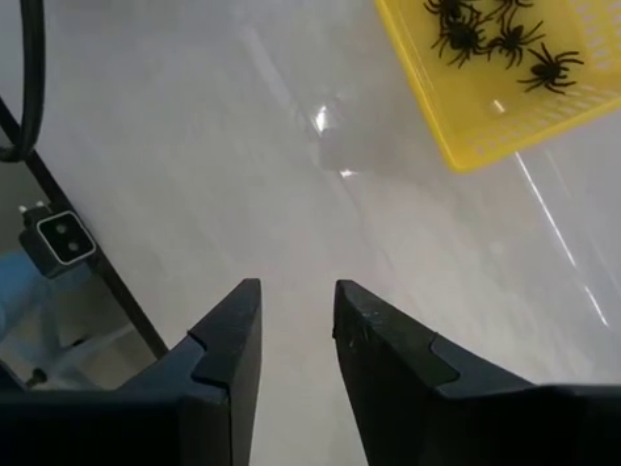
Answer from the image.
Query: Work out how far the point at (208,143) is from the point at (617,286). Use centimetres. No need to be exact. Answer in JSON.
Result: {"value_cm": 31}
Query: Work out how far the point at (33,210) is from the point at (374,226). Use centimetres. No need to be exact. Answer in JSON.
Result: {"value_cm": 29}
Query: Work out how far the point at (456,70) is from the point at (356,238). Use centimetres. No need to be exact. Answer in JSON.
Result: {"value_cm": 13}
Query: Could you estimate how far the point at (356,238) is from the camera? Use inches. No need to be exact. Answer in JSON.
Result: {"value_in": 13}
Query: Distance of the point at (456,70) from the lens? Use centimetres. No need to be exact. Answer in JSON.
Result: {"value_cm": 29}
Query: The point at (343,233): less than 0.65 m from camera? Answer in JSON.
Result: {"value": true}
